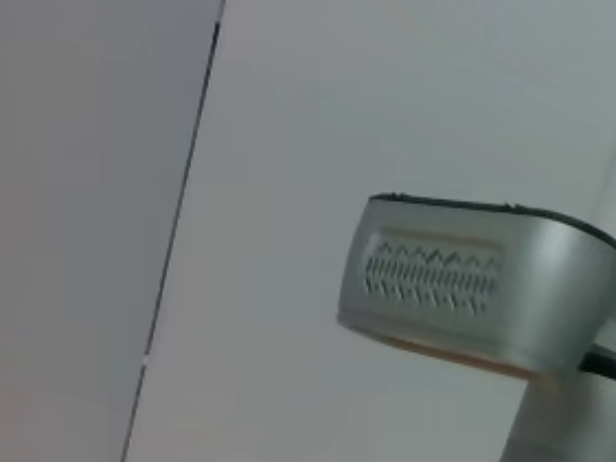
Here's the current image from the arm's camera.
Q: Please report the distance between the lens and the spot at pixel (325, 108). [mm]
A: 869 millimetres.
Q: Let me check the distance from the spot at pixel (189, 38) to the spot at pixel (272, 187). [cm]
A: 10.7 centimetres.
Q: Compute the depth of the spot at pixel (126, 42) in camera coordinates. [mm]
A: 800 millimetres.
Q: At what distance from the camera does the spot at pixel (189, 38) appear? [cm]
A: 86.5 centimetres.
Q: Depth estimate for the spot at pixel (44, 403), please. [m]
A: 0.791 metres.
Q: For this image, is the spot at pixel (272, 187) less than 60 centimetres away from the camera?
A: Nope.
